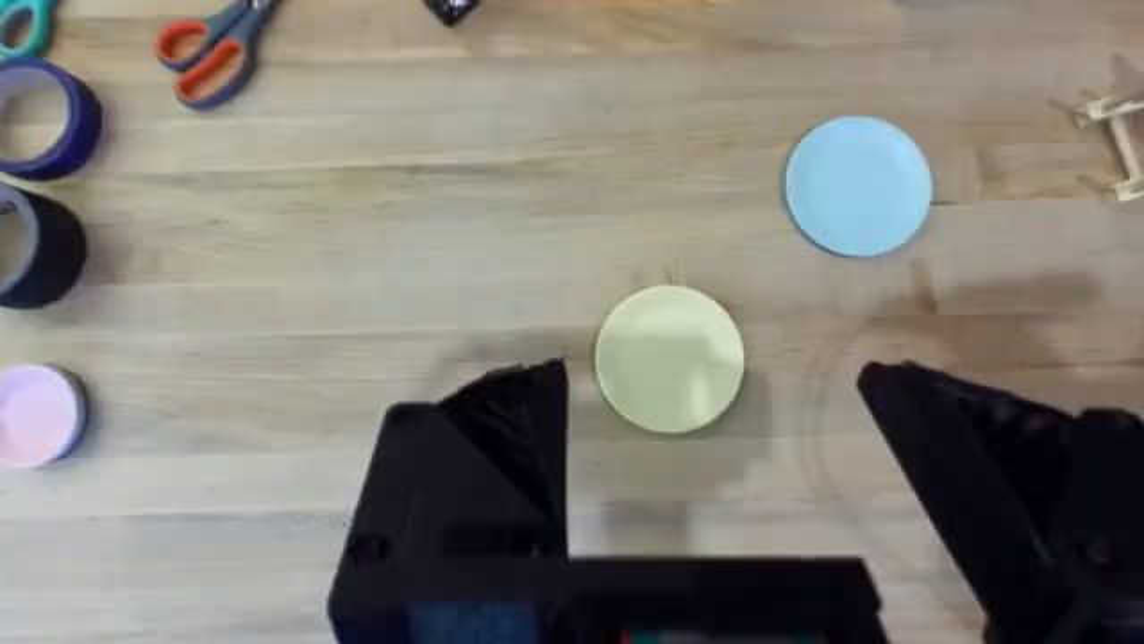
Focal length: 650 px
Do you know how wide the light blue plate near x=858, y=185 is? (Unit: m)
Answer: About 0.117 m.
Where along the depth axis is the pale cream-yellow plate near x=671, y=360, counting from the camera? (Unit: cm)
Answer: About 51.4 cm.
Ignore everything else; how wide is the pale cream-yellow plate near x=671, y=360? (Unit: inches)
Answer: About 4.6 in.
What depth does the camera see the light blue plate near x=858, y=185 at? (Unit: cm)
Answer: About 52.1 cm.
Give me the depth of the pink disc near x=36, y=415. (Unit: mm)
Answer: About 506 mm.
